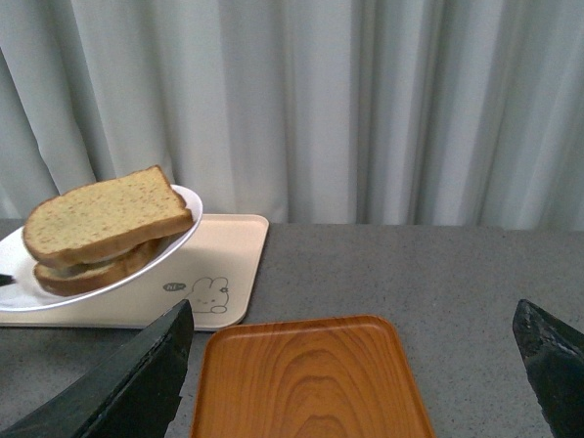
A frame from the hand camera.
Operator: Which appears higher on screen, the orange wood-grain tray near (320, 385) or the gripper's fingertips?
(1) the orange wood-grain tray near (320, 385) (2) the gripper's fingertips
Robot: 2
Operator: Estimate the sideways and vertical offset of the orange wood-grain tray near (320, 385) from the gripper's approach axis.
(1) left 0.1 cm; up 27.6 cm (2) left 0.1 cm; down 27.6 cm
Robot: 2
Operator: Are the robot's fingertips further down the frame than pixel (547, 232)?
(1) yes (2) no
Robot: 1
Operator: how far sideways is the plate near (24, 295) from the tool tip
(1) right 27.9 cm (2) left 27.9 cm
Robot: 2
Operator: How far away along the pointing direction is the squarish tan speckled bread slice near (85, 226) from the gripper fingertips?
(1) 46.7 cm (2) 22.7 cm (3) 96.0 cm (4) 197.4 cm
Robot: 2
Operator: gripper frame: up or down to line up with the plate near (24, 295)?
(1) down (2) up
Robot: 1
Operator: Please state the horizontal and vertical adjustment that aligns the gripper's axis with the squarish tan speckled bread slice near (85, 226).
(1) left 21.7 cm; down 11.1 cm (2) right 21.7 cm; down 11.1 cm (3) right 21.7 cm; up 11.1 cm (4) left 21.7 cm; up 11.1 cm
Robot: 1
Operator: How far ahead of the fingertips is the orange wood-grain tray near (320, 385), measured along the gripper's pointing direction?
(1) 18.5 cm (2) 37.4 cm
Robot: 1
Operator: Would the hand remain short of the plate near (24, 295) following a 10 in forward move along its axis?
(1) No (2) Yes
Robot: 1
